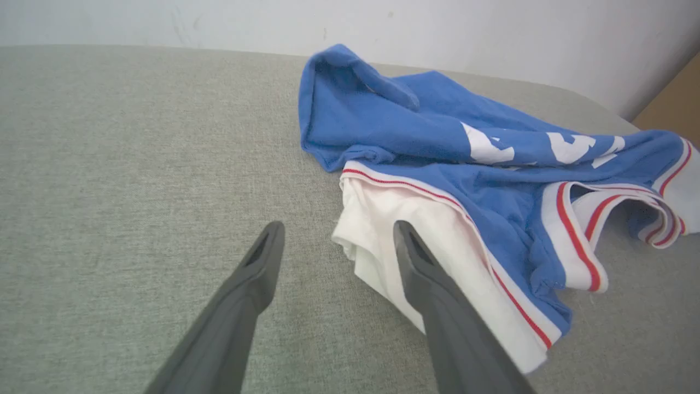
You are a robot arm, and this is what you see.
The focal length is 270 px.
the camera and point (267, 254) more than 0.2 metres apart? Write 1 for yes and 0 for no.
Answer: 0
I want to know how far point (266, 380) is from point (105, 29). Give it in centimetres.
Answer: 62.3 centimetres
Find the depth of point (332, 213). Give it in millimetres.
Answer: 177 millimetres
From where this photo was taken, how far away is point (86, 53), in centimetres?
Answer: 29.3 centimetres
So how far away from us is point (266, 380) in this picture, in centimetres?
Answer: 12.4 centimetres
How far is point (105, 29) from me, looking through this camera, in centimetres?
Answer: 45.0 centimetres
